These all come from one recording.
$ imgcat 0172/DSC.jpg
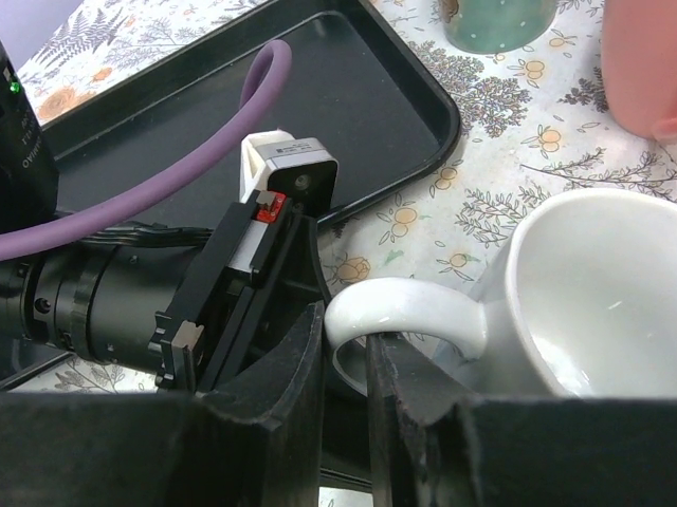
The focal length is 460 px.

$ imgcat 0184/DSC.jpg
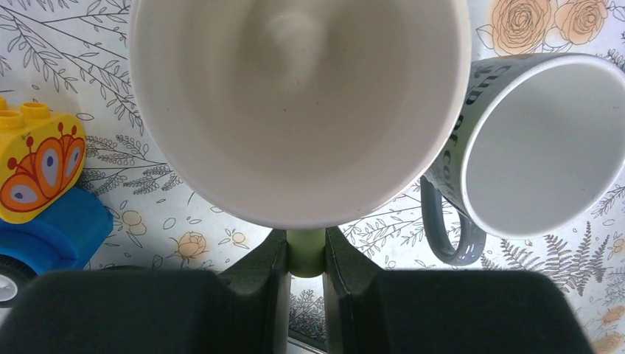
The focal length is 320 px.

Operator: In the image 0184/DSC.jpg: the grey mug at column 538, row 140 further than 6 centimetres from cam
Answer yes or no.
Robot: yes
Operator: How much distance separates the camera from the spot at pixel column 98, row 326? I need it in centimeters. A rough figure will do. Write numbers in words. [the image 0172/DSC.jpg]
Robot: seventeen centimetres
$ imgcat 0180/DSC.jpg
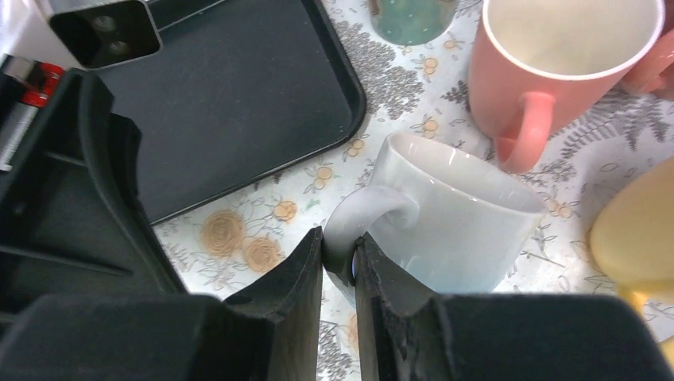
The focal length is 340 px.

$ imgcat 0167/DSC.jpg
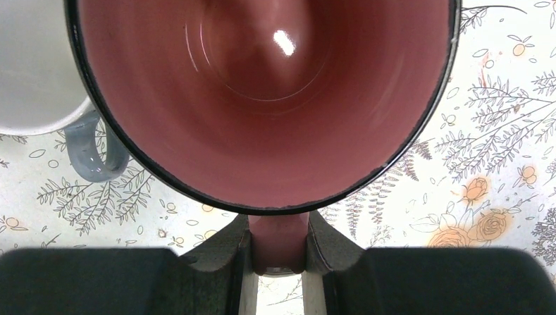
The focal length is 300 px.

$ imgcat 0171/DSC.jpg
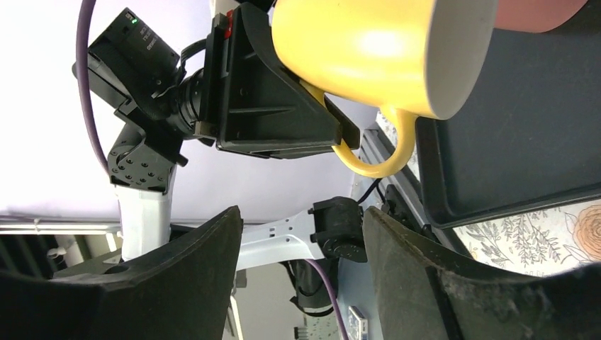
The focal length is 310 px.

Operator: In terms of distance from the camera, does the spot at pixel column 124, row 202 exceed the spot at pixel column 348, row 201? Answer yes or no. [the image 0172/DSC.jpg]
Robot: no
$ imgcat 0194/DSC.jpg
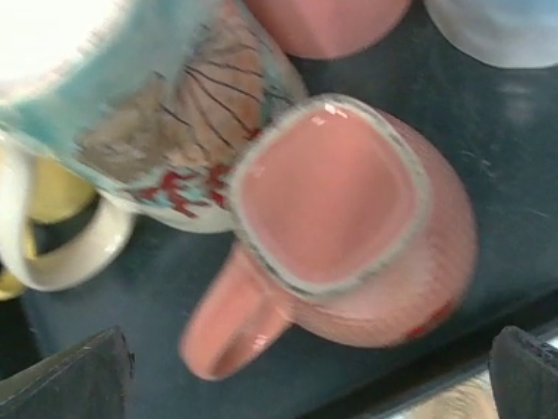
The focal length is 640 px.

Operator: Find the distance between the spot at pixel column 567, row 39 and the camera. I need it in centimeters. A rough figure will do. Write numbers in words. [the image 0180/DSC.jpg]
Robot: twenty-one centimetres
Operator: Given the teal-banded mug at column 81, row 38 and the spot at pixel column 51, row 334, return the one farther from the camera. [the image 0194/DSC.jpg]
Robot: the spot at pixel column 51, row 334
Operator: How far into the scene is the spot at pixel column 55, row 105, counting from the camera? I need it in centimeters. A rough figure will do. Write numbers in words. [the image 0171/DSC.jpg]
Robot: sixty-one centimetres
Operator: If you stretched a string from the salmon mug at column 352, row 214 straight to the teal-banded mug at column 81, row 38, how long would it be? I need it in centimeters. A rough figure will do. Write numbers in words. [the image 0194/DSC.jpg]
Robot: eight centimetres
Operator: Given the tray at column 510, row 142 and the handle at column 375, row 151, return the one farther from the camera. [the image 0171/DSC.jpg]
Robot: the handle
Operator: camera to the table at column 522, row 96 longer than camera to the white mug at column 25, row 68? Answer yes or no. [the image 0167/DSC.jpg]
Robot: yes
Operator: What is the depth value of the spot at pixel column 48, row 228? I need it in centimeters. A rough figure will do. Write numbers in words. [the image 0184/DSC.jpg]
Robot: fourteen centimetres
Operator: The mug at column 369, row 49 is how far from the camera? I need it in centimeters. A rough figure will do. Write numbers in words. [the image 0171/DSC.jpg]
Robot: thirteen centimetres
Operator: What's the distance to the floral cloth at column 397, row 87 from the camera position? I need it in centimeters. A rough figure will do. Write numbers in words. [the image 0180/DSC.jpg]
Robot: twenty-nine centimetres
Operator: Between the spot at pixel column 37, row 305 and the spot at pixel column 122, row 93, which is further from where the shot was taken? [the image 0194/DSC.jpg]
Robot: the spot at pixel column 37, row 305
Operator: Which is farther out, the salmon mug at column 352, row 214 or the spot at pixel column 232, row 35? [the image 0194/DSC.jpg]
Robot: the spot at pixel column 232, row 35
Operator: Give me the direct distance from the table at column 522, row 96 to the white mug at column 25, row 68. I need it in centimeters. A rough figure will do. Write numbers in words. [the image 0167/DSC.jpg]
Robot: thirty-four centimetres
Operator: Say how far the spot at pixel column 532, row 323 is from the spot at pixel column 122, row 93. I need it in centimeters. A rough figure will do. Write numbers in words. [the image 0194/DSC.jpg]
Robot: sixteen centimetres
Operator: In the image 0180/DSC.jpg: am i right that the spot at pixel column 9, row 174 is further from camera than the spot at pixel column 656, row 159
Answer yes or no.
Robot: no
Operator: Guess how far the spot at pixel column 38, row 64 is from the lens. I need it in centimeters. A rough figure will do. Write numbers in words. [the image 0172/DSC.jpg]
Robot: fifty-two centimetres
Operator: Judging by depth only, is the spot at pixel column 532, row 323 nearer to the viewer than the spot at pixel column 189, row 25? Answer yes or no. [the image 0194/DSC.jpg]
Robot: no
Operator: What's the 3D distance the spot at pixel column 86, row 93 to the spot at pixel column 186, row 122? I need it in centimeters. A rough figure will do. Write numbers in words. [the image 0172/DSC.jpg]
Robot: sixteen centimetres
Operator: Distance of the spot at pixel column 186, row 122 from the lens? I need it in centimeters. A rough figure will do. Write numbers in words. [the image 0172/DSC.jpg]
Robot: thirty-eight centimetres
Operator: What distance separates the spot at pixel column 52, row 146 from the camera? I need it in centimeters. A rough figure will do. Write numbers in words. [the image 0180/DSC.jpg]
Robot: fourteen centimetres
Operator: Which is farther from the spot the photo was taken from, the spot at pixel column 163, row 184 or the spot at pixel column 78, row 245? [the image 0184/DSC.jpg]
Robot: the spot at pixel column 163, row 184
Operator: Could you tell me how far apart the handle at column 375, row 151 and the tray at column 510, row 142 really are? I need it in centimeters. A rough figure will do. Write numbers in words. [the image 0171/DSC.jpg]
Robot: thirty-six centimetres
